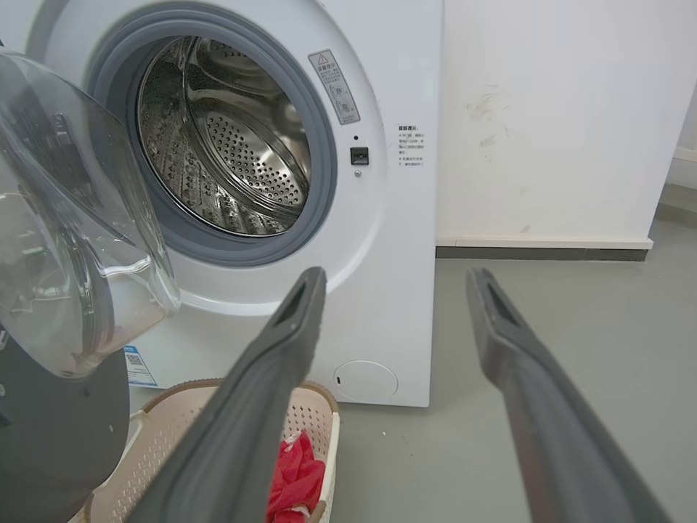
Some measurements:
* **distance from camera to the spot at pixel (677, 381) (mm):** 647
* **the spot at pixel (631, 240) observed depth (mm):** 984
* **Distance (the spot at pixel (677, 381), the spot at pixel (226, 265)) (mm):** 880
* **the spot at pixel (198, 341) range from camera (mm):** 660
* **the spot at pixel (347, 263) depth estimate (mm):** 532
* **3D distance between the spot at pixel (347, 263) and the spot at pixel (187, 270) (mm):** 262
